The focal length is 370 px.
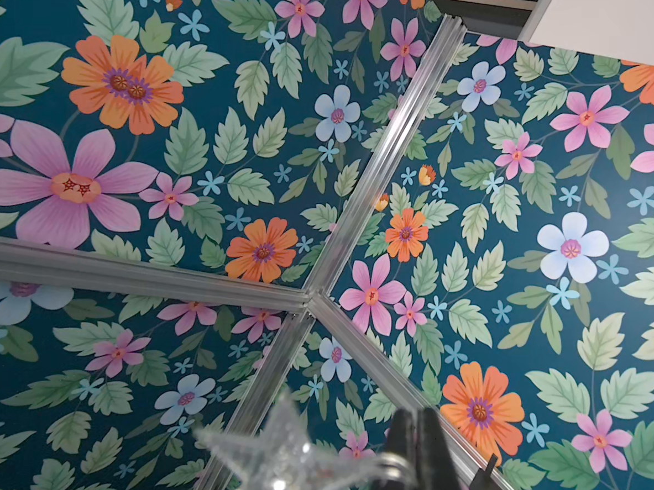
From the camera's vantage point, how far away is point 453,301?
21.34 inches

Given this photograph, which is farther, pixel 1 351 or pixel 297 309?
pixel 297 309

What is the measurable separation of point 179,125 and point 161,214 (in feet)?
0.356

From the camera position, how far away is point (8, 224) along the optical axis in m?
0.444

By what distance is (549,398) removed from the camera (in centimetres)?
43.0

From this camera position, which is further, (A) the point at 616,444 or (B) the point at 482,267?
(B) the point at 482,267

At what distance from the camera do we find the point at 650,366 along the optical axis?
35.9 cm

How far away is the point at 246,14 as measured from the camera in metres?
0.458

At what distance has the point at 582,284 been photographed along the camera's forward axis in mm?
420

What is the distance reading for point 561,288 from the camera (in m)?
0.436

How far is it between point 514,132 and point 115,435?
735mm

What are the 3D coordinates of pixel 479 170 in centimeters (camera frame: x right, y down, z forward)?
(24.3, -10.9, 54.8)

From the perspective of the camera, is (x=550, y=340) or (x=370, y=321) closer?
(x=550, y=340)

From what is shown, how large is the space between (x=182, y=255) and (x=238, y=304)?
10.8 cm

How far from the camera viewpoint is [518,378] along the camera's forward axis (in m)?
0.459

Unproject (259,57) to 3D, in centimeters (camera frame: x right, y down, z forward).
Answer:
(-8.1, -22.6, 49.0)

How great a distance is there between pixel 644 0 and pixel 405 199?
518 millimetres

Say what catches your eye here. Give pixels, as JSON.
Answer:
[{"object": "string light", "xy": [281, 462]}]
